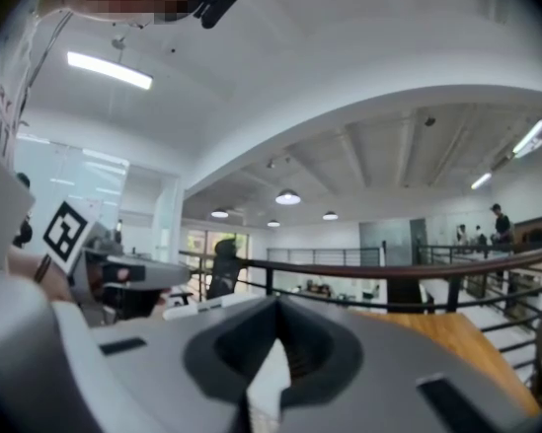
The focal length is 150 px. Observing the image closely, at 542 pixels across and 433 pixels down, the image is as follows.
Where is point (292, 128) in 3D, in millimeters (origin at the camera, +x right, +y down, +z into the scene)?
(194, -807, 1246)

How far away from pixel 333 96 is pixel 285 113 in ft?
1.623

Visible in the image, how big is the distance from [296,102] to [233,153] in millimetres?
952

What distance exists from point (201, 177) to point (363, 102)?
237.0cm

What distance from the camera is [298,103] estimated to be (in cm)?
126.2

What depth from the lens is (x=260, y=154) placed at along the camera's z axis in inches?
65.09

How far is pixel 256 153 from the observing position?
1.637 m

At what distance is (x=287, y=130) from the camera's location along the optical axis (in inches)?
50.30

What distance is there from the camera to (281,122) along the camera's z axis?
1334mm

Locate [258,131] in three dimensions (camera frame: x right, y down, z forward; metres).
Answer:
(-0.148, -0.965, 1.562)

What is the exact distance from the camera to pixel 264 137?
1.453 metres

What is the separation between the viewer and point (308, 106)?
1.172 m

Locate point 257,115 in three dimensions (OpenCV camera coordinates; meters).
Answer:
(-0.179, -1.278, 1.686)

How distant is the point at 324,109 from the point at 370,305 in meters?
1.501

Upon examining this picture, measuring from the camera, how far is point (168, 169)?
2.515 meters

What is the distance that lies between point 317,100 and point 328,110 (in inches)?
8.99

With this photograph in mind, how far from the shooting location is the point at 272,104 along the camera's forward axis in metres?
1.543
